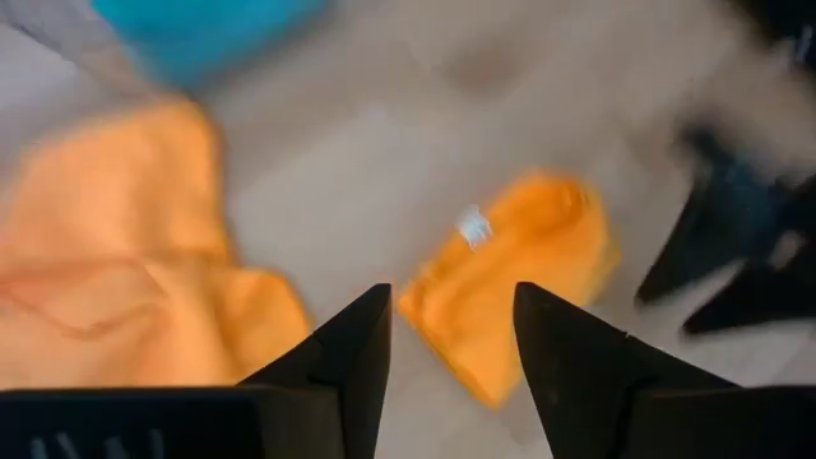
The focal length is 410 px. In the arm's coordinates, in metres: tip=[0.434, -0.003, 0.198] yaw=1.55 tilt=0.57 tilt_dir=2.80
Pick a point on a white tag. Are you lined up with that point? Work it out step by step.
White tag: at (474, 225)
Where the gripper would land: (371, 310)
Error right in the image ≈ 0.070 m
Error up in the image ≈ 0.060 m
Image right, in the arm's axes = (cos(yaw), sin(yaw)) = (cos(1.55), sin(1.55)) = (0.021, 1.000)
Image up, in the arm's axes = (-sin(yaw), cos(yaw)) = (-1.000, 0.021)
Move = error right × image right + error up × image up = 0.070 × (0.021, 1.000) + 0.060 × (-1.000, 0.021) = (-0.059, 0.071) m
Target = tip + move = (0.434, -0.003) + (-0.059, 0.071) = (0.375, 0.068) m
Distance to move = √((-0.059)² + 0.071²) = 0.092 m
Lined up (within 0.02 m)? 0.092 ≥ 0.02, so no
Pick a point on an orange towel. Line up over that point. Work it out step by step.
Orange towel: at (539, 242)
Where the gripper would land: (371, 310)
Error right in the image ≈ 0.116 m
Error up in the image ≈ 0.047 m
Image right, in the arm's axes = (cos(yaw), sin(yaw)) = (cos(1.55), sin(1.55)) = (0.021, 1.000)
Image up, in the arm's axes = (-sin(yaw), cos(yaw)) = (-1.000, 0.021)
Move = error right × image right + error up × image up = 0.116 × (0.021, 1.000) + 0.047 × (-1.000, 0.021) = (-0.045, 0.117) m
Target = tip + move = (0.434, -0.003) + (-0.045, 0.117) = (0.389, 0.114) m
Distance to move = √((-0.045)² + 0.117²) = 0.125 m
Lined up to begin with (within 0.02 m)? 0.125 ≥ 0.02, so no
